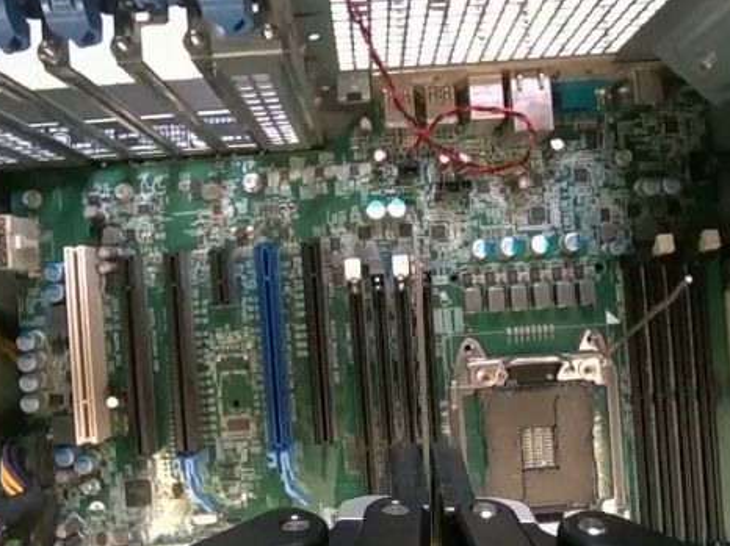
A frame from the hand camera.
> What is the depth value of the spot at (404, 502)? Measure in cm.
11.4 centimeters
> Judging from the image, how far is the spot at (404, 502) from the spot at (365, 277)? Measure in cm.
16.8 centimeters
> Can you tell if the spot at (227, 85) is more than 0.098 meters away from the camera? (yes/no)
yes
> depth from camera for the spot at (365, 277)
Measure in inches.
10.9 inches
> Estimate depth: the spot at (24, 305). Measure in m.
0.283 meters
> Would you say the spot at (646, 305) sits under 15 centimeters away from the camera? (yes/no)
no
